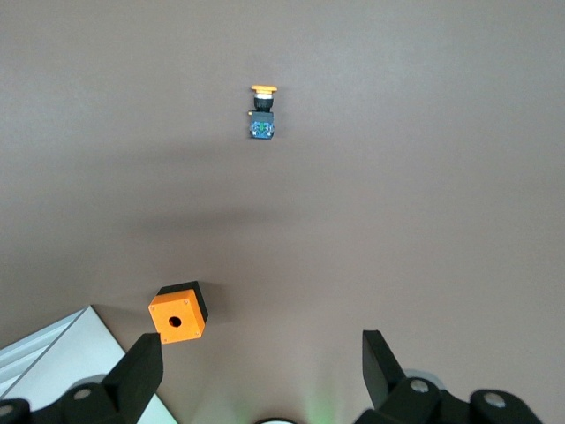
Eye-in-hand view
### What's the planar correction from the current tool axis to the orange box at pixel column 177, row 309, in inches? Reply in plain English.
The sideways and vertical offset from the gripper's axis to the orange box at pixel column 177, row 309 is 6.4 in left and 5.7 in down.

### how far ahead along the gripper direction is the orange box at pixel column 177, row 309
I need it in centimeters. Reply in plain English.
Along the gripper's pointing direction, the orange box at pixel column 177, row 309 lies ahead of the fingertips by 38.9 cm.

